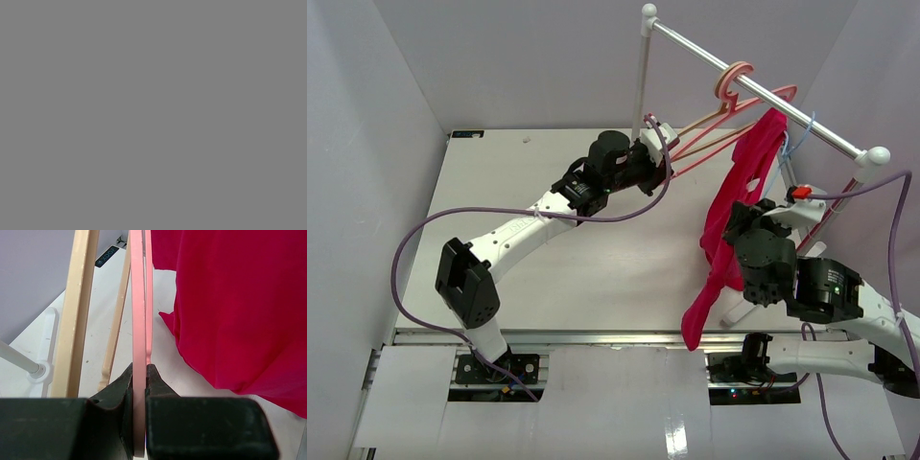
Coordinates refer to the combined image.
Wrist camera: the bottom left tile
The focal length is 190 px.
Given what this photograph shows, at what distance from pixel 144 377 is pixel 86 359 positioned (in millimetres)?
407

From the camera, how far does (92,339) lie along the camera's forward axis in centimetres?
49.7

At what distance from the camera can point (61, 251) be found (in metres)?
0.519

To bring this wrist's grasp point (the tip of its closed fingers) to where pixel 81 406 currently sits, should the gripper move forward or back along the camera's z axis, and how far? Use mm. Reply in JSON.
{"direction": "back", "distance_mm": 111}

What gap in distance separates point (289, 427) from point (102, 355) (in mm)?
439

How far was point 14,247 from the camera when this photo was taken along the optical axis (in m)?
0.420

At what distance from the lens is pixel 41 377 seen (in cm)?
43.7

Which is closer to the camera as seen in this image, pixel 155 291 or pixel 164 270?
pixel 155 291

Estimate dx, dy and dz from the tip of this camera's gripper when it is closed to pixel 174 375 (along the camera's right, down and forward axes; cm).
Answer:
(6.3, 5.0, 29.2)

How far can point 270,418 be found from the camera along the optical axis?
0.033 m

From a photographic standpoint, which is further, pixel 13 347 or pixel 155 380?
pixel 13 347

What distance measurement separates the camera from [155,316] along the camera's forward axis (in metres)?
0.519

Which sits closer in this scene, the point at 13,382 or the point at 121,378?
the point at 121,378

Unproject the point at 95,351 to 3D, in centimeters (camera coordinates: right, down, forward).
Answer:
(-13.8, 1.2, 48.1)

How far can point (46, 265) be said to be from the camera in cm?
50.1

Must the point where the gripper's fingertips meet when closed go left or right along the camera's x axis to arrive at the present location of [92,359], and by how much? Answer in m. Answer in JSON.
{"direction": "left", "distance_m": 0.137}

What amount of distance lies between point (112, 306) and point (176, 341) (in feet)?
0.771

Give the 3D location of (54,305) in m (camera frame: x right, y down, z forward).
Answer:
(-0.285, -0.123, 0.556)

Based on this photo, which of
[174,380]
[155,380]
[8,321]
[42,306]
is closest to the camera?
[155,380]

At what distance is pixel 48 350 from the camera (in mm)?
475

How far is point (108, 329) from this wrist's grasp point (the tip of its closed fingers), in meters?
0.378

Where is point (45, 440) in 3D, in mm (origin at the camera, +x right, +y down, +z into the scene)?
(-17, 16, 31)

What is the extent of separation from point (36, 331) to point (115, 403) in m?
0.533

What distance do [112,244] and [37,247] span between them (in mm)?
279

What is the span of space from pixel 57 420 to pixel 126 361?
433 millimetres

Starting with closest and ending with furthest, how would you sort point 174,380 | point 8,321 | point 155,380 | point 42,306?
point 155,380 → point 174,380 → point 8,321 → point 42,306

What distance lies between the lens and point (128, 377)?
4.39 inches
